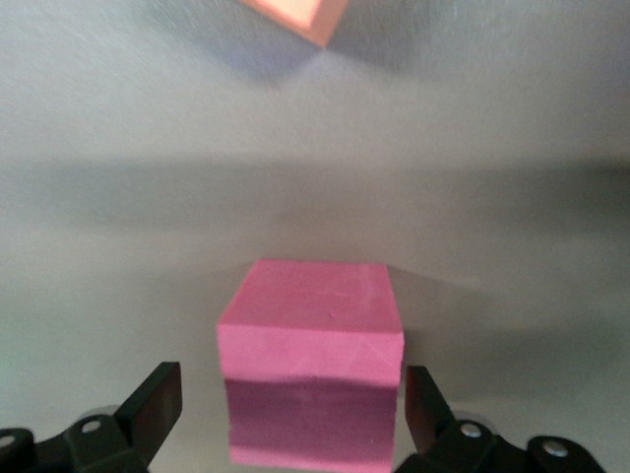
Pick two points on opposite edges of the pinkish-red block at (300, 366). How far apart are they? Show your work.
Real size ≈ 5.9 cm
Edge pixels: (220, 363), (399, 370)
Apparent size = √((399 - 220)² + (370 - 363)²) = 179 px
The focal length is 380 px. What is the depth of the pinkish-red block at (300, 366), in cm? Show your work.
Distance = focal length · real size / apparent size = 380 · 5.9 / 179 = 12.5 cm
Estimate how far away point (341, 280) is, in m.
0.15
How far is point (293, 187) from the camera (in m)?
0.16
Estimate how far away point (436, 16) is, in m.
0.13
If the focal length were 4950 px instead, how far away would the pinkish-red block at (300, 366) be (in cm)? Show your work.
Distance = focal length · real size / apparent size = 4950 · 5.9 / 179 = 163.2 cm
